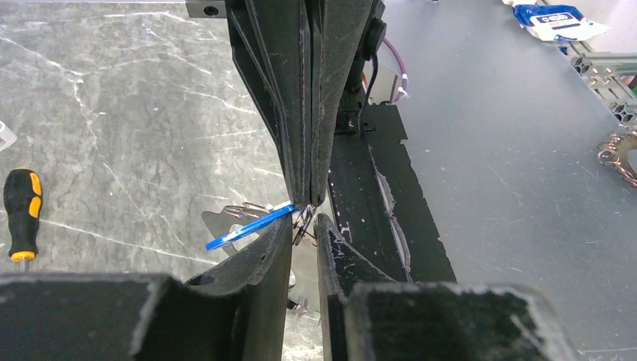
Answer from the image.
**Looking at the image, does the yellow-and-black screwdriver sit to the right of the end effector? Format: JSON**
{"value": false}

**What is the current distance between the fingertips and the blue-tagged key in mm? No need to be exact. Format: JSON**
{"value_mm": 14}

**How far does the arm still need to advance before the fingertips are even with the yellow-and-black screwdriver in mm? No need to be exact. Format: JSON**
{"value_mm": 123}

